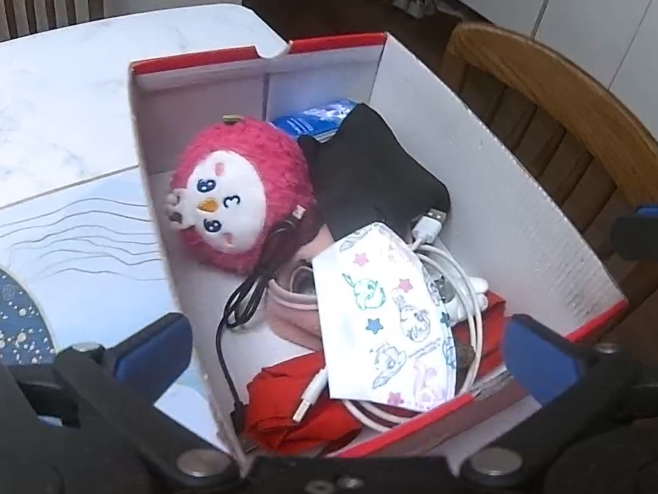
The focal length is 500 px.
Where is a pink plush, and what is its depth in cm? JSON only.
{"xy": [241, 178], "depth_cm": 28.5}
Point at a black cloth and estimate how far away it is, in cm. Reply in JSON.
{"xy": [363, 178], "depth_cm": 29.4}
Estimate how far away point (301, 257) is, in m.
0.287
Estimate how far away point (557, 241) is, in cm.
26.8
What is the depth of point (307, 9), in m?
2.188
